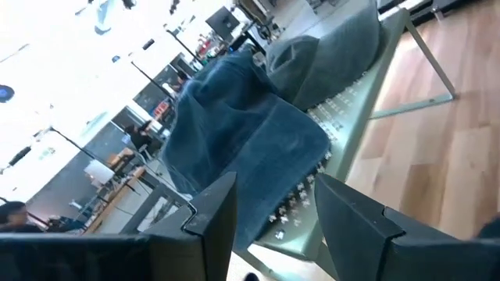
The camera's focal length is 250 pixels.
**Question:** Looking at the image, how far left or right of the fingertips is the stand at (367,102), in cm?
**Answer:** right by 9.5 centimeters

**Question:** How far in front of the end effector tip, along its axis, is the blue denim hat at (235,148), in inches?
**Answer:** 5.3 inches

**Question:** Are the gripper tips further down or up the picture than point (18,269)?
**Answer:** up

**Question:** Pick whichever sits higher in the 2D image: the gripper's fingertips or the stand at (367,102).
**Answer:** the stand at (367,102)

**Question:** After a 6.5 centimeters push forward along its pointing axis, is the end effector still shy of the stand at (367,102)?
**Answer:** yes

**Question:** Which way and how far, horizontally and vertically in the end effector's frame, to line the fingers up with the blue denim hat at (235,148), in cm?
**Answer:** left by 2.7 centimeters and down by 3.5 centimeters

